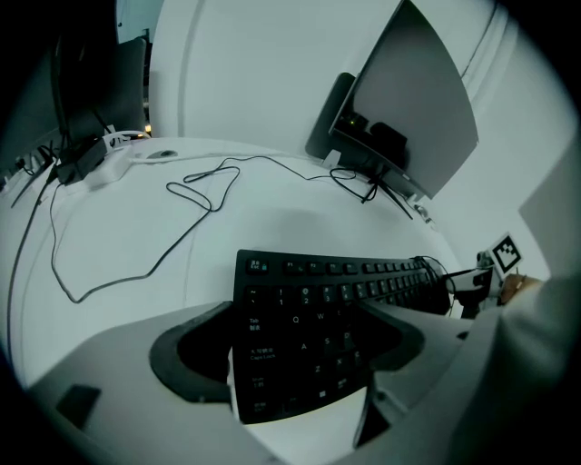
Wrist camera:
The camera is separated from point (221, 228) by 6.2in.
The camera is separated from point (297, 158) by 14.0in.
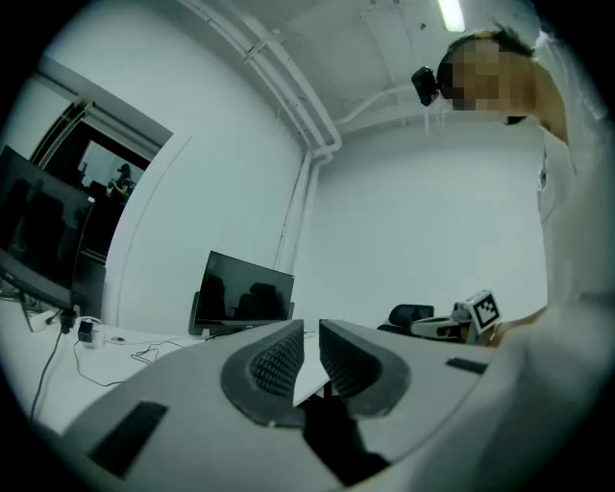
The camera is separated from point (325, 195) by 66.0in.
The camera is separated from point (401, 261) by 41.9in.
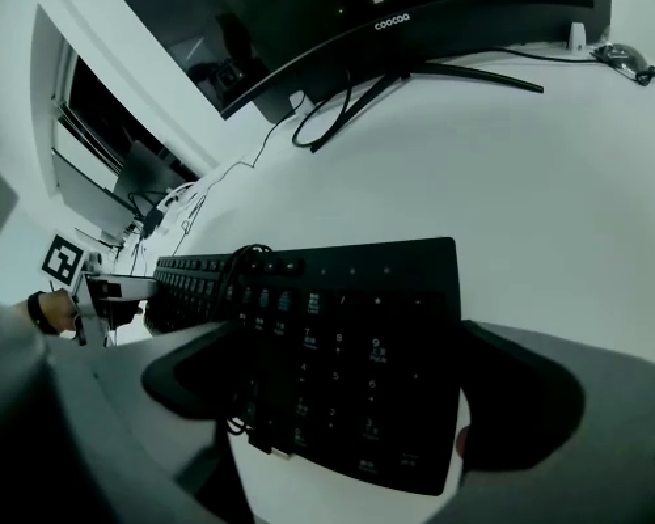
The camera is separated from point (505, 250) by 4.0in.
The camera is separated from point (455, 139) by 5.7in.
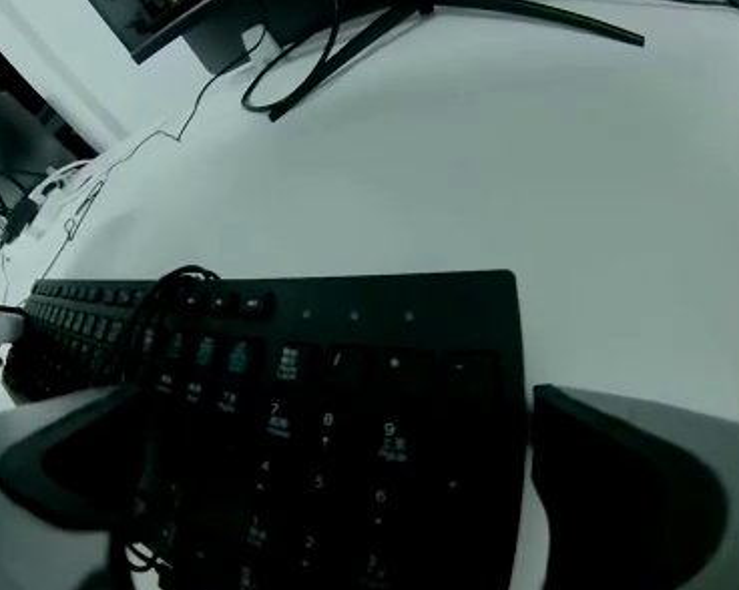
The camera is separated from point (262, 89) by 10.8in.
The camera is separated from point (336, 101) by 8.5in.
